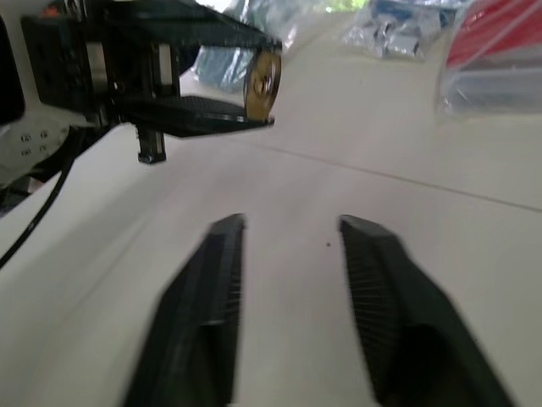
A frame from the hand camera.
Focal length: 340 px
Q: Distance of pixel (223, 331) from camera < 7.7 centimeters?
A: Yes
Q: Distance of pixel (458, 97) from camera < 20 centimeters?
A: No
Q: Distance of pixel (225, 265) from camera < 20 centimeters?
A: Yes
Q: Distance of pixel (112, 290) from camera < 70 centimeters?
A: Yes
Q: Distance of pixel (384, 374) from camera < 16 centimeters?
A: Yes
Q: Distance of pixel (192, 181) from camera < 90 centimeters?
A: Yes
